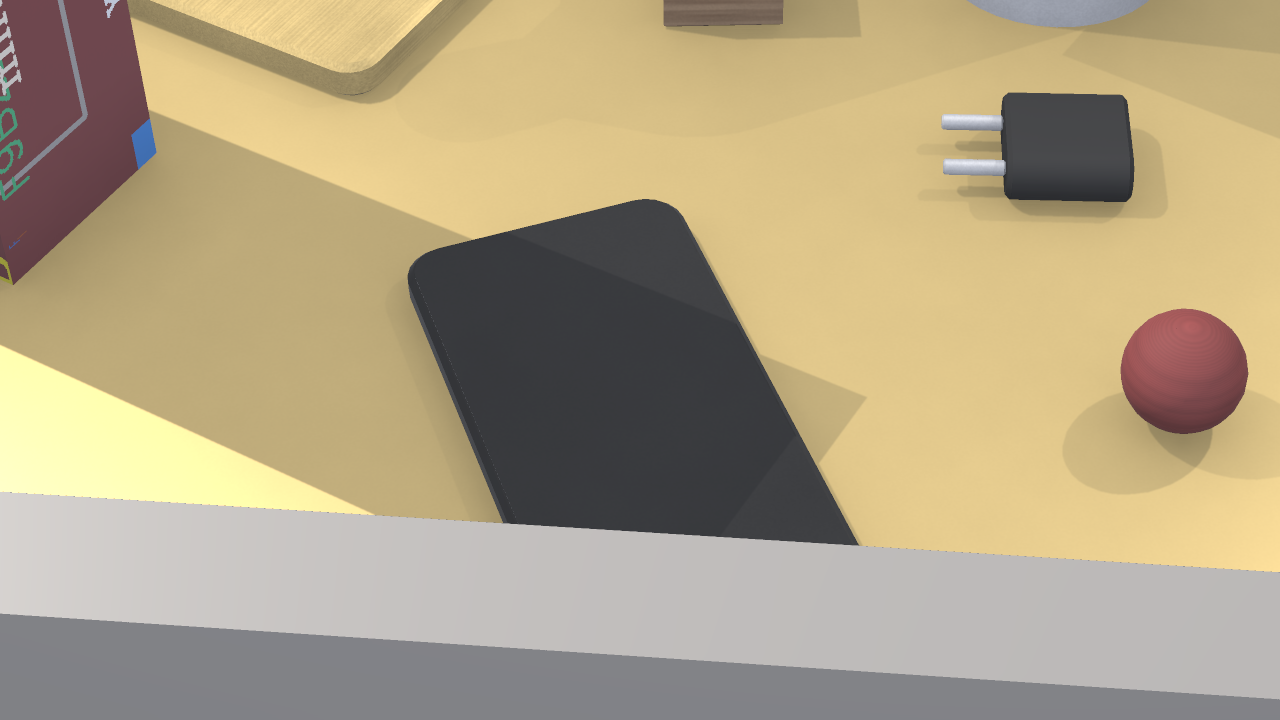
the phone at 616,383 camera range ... 675 millimetres
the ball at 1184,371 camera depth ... 648 millimetres
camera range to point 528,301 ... 696 millimetres
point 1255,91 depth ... 764 millimetres
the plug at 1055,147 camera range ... 725 millimetres
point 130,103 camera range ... 733 millimetres
